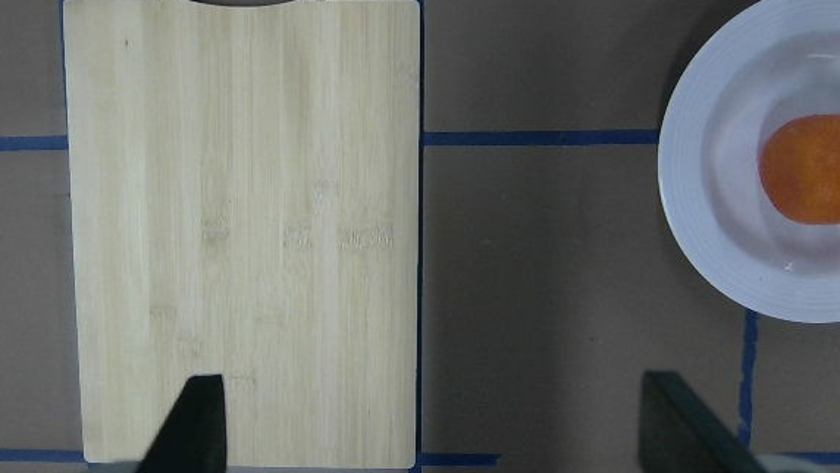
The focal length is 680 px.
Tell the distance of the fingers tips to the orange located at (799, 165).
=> My estimate: 0.365 m.
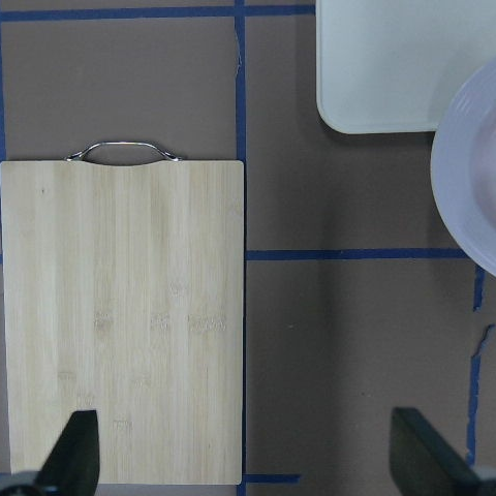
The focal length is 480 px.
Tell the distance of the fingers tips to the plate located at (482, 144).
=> My estimate: 0.381 m.
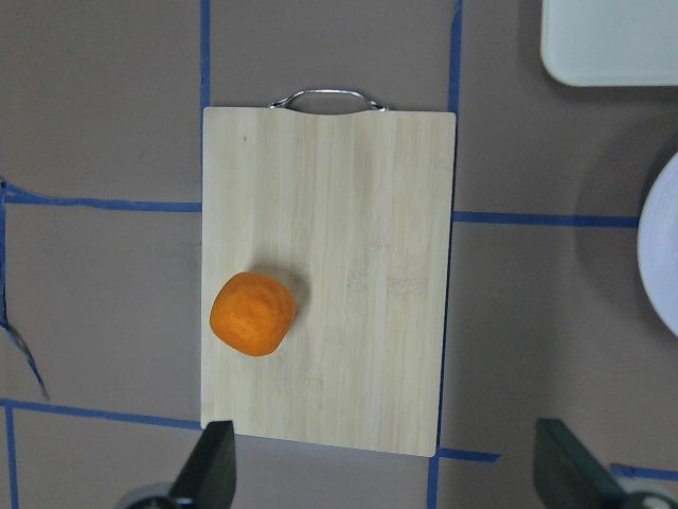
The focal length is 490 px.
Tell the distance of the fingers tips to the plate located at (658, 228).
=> My estimate: 0.365 m.
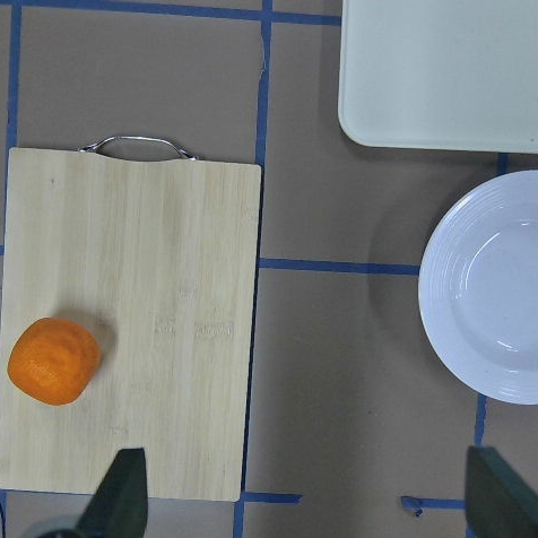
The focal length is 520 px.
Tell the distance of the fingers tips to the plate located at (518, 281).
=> My estimate: 0.440 m.
